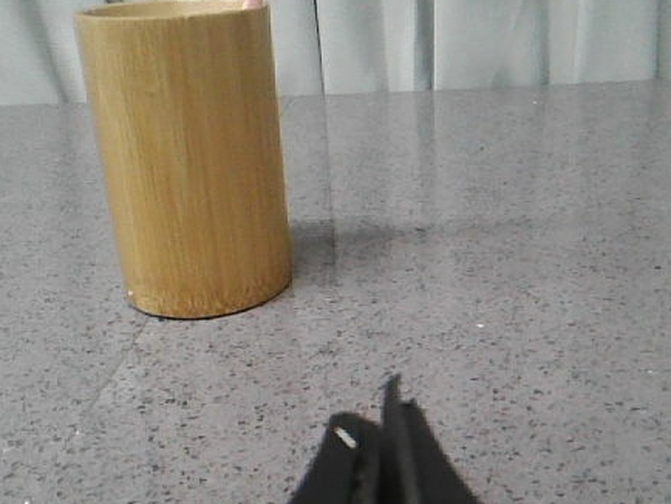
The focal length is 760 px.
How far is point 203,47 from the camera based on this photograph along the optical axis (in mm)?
301

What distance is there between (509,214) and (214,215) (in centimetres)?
18.9

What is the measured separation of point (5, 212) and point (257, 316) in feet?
0.793

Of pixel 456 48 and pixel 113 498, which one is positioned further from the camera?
pixel 456 48

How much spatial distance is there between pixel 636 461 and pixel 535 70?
1.834ft

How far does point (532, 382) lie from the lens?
0.923 ft

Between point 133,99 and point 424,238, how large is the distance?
0.575ft

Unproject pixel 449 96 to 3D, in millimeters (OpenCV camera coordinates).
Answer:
(108, -147, 721)

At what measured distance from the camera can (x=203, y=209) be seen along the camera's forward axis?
12.81 inches

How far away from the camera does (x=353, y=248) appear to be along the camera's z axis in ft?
1.343

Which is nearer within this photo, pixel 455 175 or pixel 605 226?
pixel 605 226

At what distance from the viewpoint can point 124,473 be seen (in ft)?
0.827

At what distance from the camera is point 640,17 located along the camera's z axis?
0.697 m

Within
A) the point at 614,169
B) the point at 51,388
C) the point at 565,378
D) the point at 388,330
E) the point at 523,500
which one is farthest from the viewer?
the point at 614,169

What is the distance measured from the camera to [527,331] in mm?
315

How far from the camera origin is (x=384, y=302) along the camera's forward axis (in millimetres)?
349

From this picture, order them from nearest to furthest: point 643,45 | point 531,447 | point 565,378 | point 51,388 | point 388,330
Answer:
point 531,447
point 565,378
point 51,388
point 388,330
point 643,45

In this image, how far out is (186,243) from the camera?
330mm

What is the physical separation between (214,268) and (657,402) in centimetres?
18.7

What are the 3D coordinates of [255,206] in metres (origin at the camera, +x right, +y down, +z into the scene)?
(-0.035, -0.020, 0.338)

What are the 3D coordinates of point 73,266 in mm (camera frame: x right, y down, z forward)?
(-139, 8, 411)

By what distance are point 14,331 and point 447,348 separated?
19.3 cm

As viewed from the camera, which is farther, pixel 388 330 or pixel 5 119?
pixel 5 119
